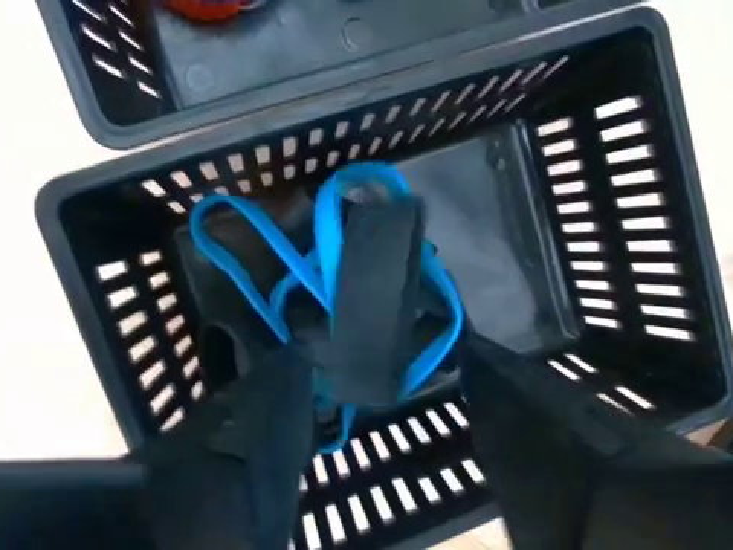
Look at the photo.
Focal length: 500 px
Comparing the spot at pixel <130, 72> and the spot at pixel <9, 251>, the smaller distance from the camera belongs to the spot at pixel <130, 72>.
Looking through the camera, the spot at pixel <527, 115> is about 17.0 centimetres away.
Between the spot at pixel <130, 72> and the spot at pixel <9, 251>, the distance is 7.0 centimetres.
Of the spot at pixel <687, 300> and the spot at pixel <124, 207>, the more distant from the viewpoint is the spot at pixel <687, 300>.
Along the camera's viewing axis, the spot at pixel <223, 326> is 14.7 centimetres out.
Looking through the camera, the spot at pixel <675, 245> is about 14.1 centimetres away.
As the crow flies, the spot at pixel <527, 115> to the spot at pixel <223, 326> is 12.2 centimetres.
